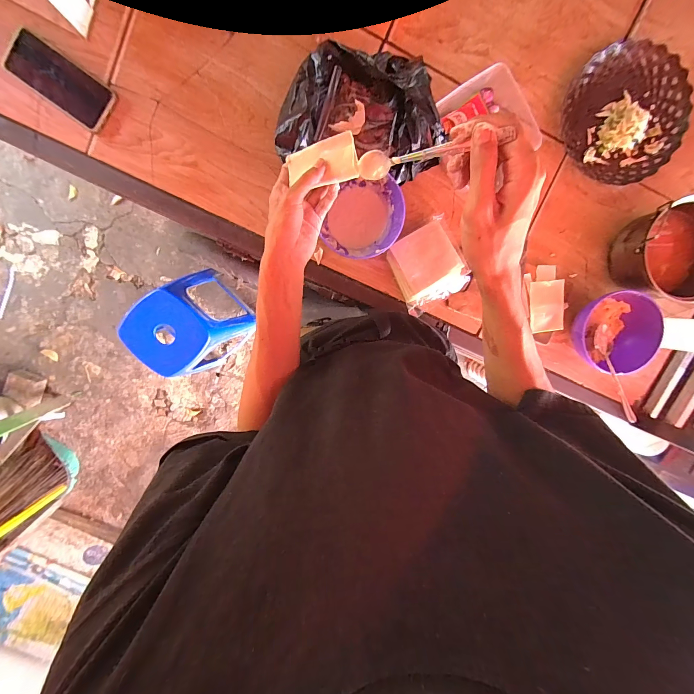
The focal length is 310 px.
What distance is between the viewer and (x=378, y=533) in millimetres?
197

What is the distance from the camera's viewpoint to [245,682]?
14.7 cm

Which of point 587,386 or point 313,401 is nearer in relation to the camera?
point 313,401

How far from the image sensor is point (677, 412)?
614mm

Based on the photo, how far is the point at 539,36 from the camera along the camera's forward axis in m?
0.55

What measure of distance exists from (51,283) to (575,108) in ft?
6.39

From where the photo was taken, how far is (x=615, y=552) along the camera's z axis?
0.18m

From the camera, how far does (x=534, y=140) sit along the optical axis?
21.07 inches

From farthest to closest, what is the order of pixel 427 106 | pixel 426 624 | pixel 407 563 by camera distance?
pixel 427 106 > pixel 407 563 > pixel 426 624

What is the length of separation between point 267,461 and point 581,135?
0.79 metres

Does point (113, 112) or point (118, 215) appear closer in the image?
point (113, 112)

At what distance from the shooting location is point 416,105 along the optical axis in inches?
18.76

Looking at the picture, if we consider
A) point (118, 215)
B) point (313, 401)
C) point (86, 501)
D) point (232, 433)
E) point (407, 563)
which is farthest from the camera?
point (86, 501)

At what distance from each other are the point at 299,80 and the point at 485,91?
0.33m

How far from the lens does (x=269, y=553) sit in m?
0.20

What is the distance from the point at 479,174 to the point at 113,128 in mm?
646

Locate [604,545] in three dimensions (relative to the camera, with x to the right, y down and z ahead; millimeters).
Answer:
(154, 119, 185)

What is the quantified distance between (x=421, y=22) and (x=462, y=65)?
0.347ft

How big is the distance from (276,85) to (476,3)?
389 millimetres

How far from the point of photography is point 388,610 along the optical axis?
0.16 meters

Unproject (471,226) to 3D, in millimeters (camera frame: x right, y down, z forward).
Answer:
(112, -109, 278)

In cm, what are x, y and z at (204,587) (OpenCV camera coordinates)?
(-8.6, 14.5, 18.6)

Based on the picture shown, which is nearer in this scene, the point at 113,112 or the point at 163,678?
the point at 163,678
